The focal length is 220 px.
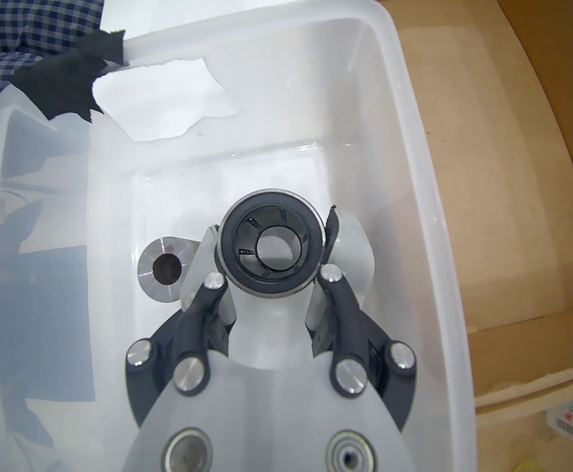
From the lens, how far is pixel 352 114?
115mm

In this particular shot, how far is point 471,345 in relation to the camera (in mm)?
145

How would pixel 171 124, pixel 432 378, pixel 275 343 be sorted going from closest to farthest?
pixel 432 378
pixel 171 124
pixel 275 343

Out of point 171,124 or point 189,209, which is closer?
point 171,124

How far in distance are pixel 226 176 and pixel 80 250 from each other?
5.65 inches

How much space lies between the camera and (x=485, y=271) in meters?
0.150

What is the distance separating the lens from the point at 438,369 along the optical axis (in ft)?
0.217

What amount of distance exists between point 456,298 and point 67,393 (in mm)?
287

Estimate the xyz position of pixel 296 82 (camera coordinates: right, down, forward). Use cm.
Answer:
(0.9, -8.1, 11.6)

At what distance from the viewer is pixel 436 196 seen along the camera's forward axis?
0.070 meters

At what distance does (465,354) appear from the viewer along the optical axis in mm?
63

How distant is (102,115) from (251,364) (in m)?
0.193

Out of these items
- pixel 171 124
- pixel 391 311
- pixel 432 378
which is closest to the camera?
pixel 432 378

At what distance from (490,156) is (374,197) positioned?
0.478 ft

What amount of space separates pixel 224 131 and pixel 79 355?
0.220 m

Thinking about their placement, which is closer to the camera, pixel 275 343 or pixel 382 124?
pixel 382 124

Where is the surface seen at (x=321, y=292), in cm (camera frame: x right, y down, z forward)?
(1.7, 2.6, 8.5)

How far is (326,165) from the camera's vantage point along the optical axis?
0.172 metres

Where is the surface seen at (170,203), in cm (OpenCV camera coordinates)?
(-9.3, -2.0, 18.2)

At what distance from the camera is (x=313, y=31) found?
0.291ft

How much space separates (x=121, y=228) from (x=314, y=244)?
0.173 metres

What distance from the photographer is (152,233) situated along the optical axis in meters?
0.180

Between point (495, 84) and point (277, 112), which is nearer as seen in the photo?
point (277, 112)
